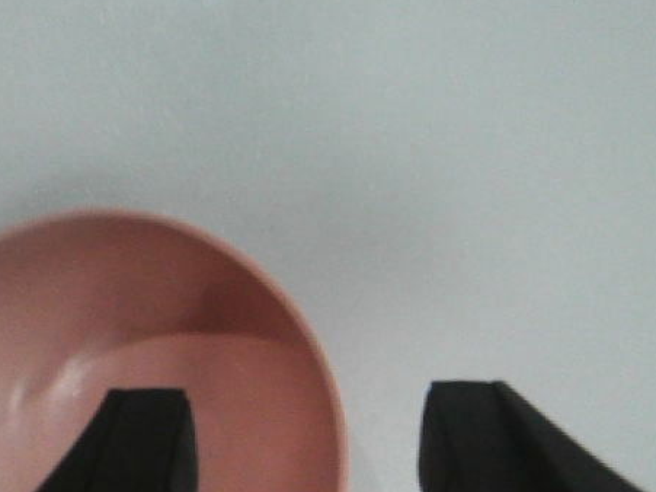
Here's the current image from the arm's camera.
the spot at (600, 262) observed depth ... 26.5 cm
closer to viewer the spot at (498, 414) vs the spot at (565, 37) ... the spot at (498, 414)
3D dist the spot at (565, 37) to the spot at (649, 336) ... 11.3 cm
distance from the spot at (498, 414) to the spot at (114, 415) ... 5.5 cm
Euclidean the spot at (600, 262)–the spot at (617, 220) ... 1.7 cm
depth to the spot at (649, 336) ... 26.2 cm
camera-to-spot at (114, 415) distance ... 10.1 cm
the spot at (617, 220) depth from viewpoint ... 26.7 cm
